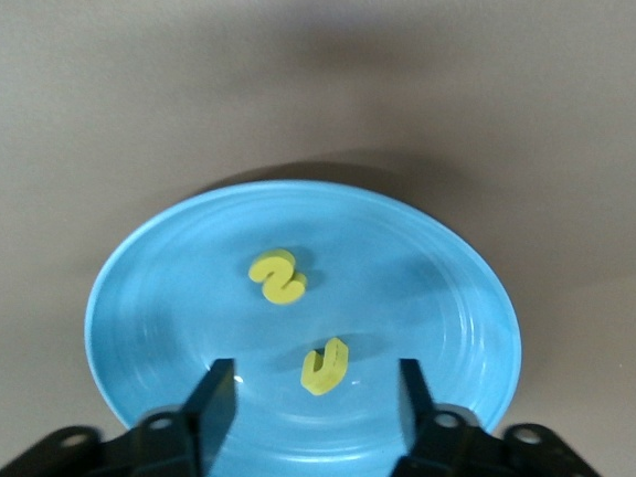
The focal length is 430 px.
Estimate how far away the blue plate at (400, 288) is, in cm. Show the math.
Physical span: about 18.7 cm
Edges: (86, 329), (517, 329)
Apparent span = 517 - 86 = 431 px
Distance from the camera = focal length * physical span / apparent span = 430 * 18.7 / 431 = 18.7 cm
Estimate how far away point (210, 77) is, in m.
0.16
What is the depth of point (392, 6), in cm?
15.1
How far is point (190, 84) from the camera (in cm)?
16.4
